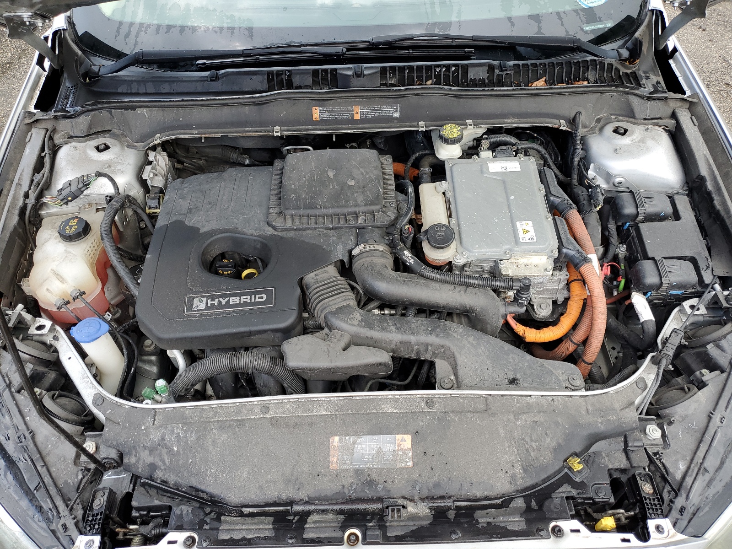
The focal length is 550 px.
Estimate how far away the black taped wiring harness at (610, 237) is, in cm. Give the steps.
Endpoints: (610, 205), (607, 262)
Physical size: about 11.6 cm
Size in the image = sqrt((610 - 607)^2 + (262 - 205)^2) = 57 px
Distance = focal length * physical size / size in the image = 550 * 11.6 / 57 = 111.9 cm
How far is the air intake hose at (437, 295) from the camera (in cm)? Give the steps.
Endpoints: (352, 259), (502, 324)
Physical size: about 32.3 cm
Size in the image = sqrt((502 - 352)^2 + (324 - 259)^2) = 163 px
Distance = focal length * physical size / size in the image = 550 * 32.3 / 163 = 109.0 cm
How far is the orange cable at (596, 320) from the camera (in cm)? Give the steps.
Endpoints: (587, 263), (585, 376)
Physical size: about 22.1 cm
Size in the image = sqrt((587 - 585)^2 + (376 - 263)^2) = 113 px
Distance = focal length * physical size / size in the image = 550 * 22.1 / 113 = 107.6 cm
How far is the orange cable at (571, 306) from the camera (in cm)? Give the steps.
Endpoints: (516, 333), (582, 278)
Physical size: about 16.1 cm
Size in the image = sqrt((582 - 516)^2 + (333 - 278)^2) = 86 px
Distance = focal length * physical size / size in the image = 550 * 16.1 / 86 = 103.0 cm
